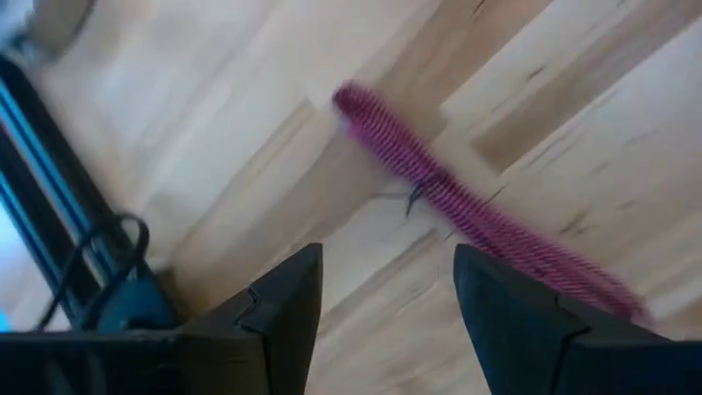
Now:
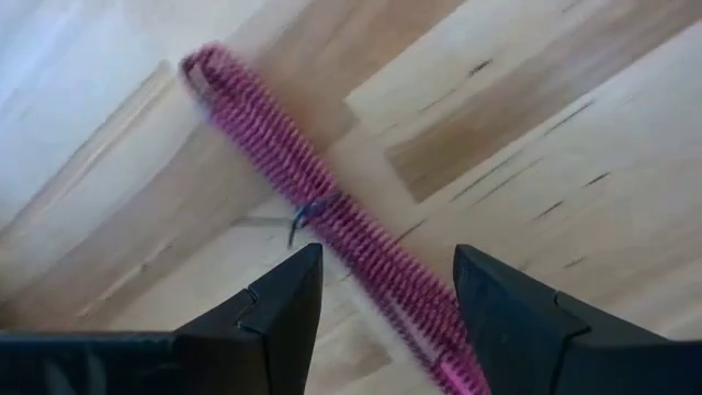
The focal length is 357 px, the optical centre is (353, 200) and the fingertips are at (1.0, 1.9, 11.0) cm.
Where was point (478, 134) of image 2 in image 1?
[537, 121]
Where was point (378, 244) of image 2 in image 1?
[474, 205]
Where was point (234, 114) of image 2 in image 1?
[367, 124]
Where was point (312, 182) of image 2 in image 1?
[422, 166]
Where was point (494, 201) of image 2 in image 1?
[555, 167]
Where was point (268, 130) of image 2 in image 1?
[389, 134]
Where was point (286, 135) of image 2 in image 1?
[403, 135]
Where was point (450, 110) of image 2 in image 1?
[513, 107]
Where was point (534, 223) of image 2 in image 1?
[589, 177]
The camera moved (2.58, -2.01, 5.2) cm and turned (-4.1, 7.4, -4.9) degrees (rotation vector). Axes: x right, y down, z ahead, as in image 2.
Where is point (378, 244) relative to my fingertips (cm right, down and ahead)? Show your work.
Same point in image 1: (474, 205)
Lens distortion: small
Corrected for the turn = (474, 205) rotated by (4.1, -7.4, 4.9) degrees = (425, 188)
Shift in y = 188 − 244 = -56 px
Pixels from centre = 188 − 200 = -12 px
Depth = (focal length × move down − pixels from centre × move ahead) ÷ shift = (357 × (-2.01) − (-12) × 5.2) ÷ (-56) = (-717.57 − (-62.4)) ÷ (-56) = -655.17 ÷ (-56) = 11.7 cm
Right of the camera = (x − centre x) × depth ÷ focal length = (378 − 353) × 11.7 ÷ 357 = 0.8 cm
Down from the camera = (y − centre y) × depth ÷ focal length = (244 − 200) × 11.7 ÷ 357 = 1.4 cm
From the fingertips = (right, down, depth) − fingertips = (0.8, 1.4, 11.7) − (1.0, 1.9, 11.0) = (-0.2, -0.5, 0.7) cm
Between the fingers? maybe
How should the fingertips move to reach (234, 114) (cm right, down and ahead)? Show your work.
Same point in image 1: (367, 124)
Lens distortion: small
Corrected for the turn = (367, 124) rotated by (4.1, -7.4, 4.9) degrees = (328, 96)
Shift in x = 328 − 234 = 94 px
Pixels from centre = 328 − 353 = -25 px
Depth = (focal length × move right − pixels from centre × move ahead) ÷ shift = (357 × 2.58 − (-25) × 5.2) ÷ 94 = (921.06 − (-130)) ÷ 94 = 1051.06 ÷ 94 = 11.2 cm
Right of the camera = (x − centre x) × depth ÷ focal length = (234 − 353) × 11.2 ÷ 357 = -3.7 cm
Down from the camera = (y − centre y) × depth ÷ focal length = (114 − 200) × 11.2 ÷ 357 = -2.7 cm
From the fingertips = (right, down, depth) − fingertips = (-3.7, -2.7, 11.2) − (1.0, 1.9, 11.0) = (-4.7, -4.6, 0.2) cm
Between the fingers? no
